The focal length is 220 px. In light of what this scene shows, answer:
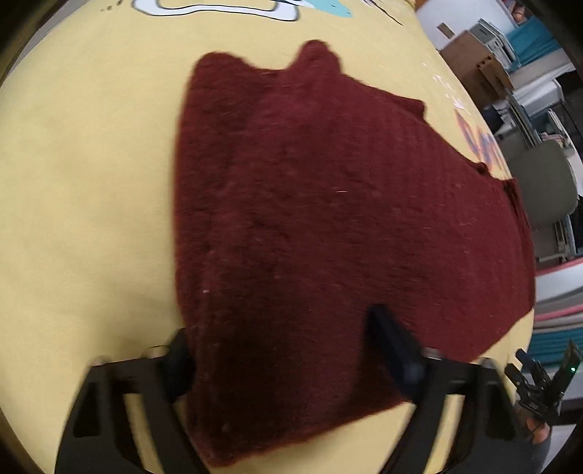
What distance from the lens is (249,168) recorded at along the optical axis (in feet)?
0.316

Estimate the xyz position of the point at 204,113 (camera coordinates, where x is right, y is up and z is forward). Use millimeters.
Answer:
(-47, 70, 97)

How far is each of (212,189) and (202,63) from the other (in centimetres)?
10.5

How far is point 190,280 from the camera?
0.270ft

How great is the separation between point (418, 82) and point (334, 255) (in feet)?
1.138

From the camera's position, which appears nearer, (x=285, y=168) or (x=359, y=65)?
(x=285, y=168)

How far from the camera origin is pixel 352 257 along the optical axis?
10.5cm

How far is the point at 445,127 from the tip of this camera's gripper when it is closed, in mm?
303

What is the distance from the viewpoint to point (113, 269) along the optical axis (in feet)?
0.255

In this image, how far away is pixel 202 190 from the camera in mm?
90

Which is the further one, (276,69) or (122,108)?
(276,69)

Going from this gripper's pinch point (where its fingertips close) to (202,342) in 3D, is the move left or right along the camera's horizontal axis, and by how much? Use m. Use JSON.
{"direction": "left", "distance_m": 0.034}

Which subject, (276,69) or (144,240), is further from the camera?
(276,69)

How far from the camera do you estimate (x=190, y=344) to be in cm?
7.4

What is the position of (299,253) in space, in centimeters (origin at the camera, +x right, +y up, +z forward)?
(0.2, -0.3, 9.5)

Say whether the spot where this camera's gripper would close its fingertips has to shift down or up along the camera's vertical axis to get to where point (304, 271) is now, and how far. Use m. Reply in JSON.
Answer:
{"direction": "up", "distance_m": 0.024}

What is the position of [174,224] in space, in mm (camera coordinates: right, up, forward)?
(-53, 10, 90)

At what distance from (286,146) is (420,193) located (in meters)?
0.096

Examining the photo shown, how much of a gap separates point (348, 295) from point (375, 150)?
0.292ft

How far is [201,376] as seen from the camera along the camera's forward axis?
0.072m

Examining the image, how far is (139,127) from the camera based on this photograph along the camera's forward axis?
0.093 metres

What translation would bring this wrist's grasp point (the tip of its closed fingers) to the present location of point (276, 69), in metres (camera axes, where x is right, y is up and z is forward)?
(-0.014, 0.171, 0.005)

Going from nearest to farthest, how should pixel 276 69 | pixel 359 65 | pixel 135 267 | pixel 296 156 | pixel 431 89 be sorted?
pixel 135 267 < pixel 296 156 < pixel 276 69 < pixel 359 65 < pixel 431 89

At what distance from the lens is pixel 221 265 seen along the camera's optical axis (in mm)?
83

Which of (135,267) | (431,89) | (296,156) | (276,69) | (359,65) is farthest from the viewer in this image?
(431,89)

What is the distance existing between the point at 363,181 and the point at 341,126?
37 millimetres

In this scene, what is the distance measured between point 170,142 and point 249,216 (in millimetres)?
66
